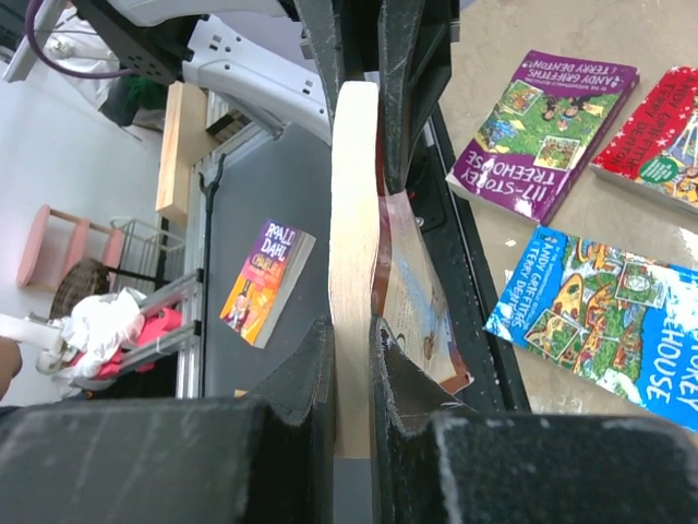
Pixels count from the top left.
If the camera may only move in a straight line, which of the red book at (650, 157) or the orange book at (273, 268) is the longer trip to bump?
The orange book
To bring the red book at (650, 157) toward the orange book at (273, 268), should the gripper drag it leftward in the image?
Yes
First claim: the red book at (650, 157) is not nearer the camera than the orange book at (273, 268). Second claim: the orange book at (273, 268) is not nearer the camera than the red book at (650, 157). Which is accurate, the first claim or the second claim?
The second claim
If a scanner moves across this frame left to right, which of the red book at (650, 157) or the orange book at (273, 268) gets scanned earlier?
The orange book
